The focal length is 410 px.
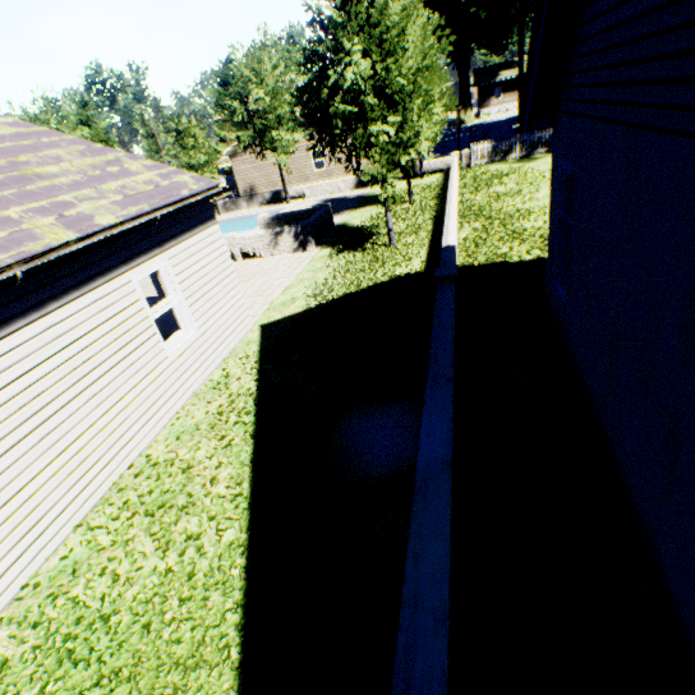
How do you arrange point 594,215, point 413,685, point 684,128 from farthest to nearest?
point 594,215
point 684,128
point 413,685

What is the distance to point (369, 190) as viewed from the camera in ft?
84.0

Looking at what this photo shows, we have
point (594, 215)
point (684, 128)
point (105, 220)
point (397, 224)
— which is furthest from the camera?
point (397, 224)

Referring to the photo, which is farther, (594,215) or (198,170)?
(198,170)

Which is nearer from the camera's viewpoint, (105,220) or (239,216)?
(105,220)

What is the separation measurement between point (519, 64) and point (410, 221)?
38.3 meters

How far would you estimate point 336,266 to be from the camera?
529 inches

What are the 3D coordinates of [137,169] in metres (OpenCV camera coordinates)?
(-4.02, -3.40, 7.69)

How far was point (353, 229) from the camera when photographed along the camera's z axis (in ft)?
57.9

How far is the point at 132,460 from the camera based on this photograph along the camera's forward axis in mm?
6554

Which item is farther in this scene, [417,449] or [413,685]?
[417,449]

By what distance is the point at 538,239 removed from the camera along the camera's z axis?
39.2 ft

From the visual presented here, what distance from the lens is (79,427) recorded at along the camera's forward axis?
5.70 metres

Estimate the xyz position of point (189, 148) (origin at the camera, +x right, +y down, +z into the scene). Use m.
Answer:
(-10.50, -13.16, 26.88)

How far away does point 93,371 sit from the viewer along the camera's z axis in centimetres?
597

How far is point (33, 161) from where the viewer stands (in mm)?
6330

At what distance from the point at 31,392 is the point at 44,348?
0.60 meters

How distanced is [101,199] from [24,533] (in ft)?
16.1

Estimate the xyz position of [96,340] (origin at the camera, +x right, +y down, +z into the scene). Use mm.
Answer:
(-3788, -105, 6042)

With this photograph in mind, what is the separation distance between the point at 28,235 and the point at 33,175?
164 cm

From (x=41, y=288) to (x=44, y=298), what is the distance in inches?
5.3

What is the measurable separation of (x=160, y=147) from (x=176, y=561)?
81.0 metres

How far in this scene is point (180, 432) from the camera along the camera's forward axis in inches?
279
